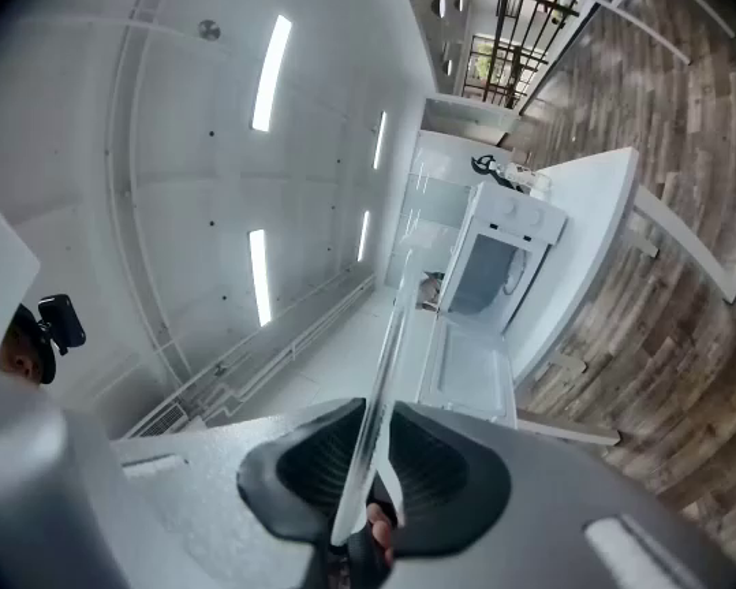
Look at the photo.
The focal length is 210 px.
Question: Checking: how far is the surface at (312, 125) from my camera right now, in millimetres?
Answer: 2508 mm.

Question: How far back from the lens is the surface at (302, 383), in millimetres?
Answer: 2839 mm.

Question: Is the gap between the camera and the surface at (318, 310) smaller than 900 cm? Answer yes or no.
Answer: Yes.

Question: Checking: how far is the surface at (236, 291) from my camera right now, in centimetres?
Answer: 248.3 cm.

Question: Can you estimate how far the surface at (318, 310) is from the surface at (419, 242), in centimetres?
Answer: 269.1 cm.

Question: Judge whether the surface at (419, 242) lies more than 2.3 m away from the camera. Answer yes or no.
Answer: Yes.

